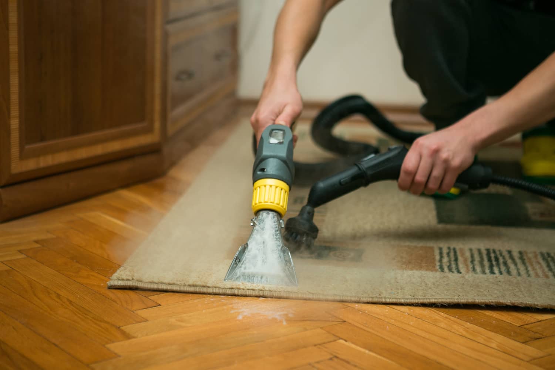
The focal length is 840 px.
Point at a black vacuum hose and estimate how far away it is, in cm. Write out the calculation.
Pixel: (347, 111)
Endpoints: (312, 124), (423, 133)
Size in pixels = sqrt((423 - 312)**2 + (133 - 124)**2) = 111 px
True size ~ 22.8 cm
Distance from the camera = focal length * true size / size in pixels = 840 * 22.8 / 111 = 172.5 cm
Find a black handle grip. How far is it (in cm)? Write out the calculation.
Pixel: (383, 172)
Endpoints: (311, 187), (488, 167)
Size in pixels = sqrt((488 - 311)**2 + (187 - 167)**2) = 178 px
True size ~ 25.9 cm
Distance from the camera = focal length * true size / size in pixels = 840 * 25.9 / 178 = 122.2 cm
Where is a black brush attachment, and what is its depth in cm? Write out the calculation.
Pixel: (301, 230)
Endpoints: (294, 251), (309, 205)
Size in pixels = sqrt((309 - 294)**2 + (251 - 205)**2) = 48 px
True size ~ 6.8 cm
Distance from the camera = focal length * true size / size in pixels = 840 * 6.8 / 48 = 119.0 cm
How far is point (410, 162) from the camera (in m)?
1.20
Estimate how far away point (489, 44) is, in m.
1.55
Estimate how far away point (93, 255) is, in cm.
119.8
